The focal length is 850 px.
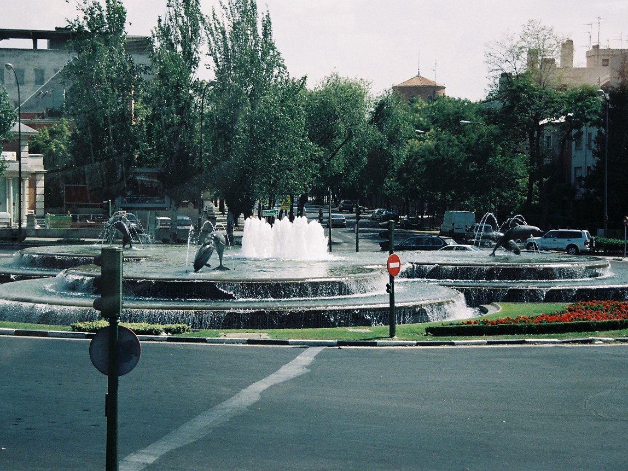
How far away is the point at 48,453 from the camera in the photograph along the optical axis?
10650mm

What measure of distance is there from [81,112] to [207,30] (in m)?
10.9

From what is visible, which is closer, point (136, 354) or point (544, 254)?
point (136, 354)

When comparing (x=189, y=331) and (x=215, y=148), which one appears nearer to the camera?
(x=189, y=331)

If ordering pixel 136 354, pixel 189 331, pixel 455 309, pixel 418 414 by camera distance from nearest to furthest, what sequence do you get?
1. pixel 136 354
2. pixel 418 414
3. pixel 189 331
4. pixel 455 309

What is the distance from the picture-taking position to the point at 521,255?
41410mm

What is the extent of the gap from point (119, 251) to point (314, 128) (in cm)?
7235

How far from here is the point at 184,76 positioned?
5822 cm

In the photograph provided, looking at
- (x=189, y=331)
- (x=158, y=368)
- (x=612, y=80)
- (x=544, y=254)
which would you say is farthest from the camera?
(x=612, y=80)

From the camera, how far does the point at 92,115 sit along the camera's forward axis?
199 feet

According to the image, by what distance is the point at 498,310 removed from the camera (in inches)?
1070

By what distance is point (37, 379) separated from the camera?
14953 millimetres

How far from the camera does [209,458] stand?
1051cm

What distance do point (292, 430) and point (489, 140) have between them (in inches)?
2463

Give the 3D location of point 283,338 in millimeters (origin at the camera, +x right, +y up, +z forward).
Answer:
(-747, -2499, 20417)

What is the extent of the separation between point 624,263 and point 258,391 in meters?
38.0

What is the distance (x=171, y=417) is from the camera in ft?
40.9

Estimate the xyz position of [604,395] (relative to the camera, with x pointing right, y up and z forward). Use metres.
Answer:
(4.83, -2.67, 14.09)

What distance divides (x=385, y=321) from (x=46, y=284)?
1372cm

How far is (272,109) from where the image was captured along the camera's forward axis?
5858cm

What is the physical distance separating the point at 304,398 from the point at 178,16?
1956 inches

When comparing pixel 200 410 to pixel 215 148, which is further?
pixel 215 148

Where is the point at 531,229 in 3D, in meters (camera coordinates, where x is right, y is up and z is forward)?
(10.09, 0.28, 39.29)
